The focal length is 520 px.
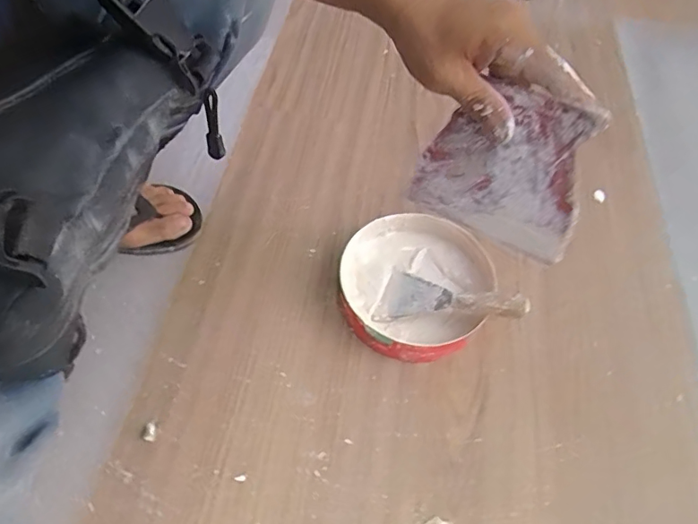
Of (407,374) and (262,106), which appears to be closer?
(407,374)

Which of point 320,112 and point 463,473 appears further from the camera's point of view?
point 320,112

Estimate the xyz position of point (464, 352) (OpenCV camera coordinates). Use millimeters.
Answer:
(130, 102, 589)

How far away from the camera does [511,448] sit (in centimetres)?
53.9

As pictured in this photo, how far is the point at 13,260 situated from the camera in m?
0.18

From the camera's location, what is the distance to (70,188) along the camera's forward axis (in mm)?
224

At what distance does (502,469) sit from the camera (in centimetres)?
52.4

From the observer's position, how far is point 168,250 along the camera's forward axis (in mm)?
636

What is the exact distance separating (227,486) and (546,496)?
31.1cm

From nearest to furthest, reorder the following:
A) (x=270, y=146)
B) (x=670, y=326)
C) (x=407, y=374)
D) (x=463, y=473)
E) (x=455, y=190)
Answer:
(x=455, y=190) → (x=463, y=473) → (x=407, y=374) → (x=670, y=326) → (x=270, y=146)

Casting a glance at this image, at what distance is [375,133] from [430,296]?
12.29 inches

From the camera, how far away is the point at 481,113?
365mm

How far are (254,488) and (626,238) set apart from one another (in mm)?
585

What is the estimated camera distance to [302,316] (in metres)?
0.61

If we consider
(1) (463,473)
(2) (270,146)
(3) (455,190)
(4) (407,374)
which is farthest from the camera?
(2) (270,146)

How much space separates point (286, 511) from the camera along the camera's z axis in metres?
0.49

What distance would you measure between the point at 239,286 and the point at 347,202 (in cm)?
19.3

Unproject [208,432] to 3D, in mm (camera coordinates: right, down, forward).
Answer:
(-144, 174, 527)

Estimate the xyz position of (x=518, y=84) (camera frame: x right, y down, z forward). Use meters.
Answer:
(0.118, -0.124, 0.365)

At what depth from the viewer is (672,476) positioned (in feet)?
1.77

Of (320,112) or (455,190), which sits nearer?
(455,190)

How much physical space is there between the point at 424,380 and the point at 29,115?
0.45 m

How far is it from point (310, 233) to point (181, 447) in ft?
0.98
